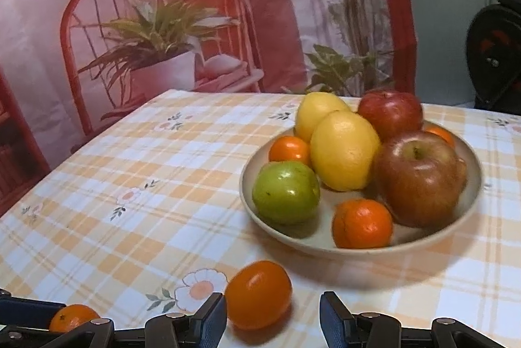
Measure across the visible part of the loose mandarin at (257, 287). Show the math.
Real size: about 3.9 cm
Edge pixels: (253, 262), (265, 329)
Size in pixels = sqrt((265 - 253)^2 + (329 - 262)^2) = 68 px
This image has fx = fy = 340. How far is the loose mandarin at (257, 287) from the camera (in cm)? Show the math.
Distance = focal length * real size / size in pixels = 340 * 3.9 / 68 = 19.5 cm
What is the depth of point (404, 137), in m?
0.216
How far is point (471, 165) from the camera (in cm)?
23.9
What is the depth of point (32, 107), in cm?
55.1
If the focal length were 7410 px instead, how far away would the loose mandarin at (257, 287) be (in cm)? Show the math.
Distance = focal length * real size / size in pixels = 7410 * 3.9 / 68 = 425.0 cm
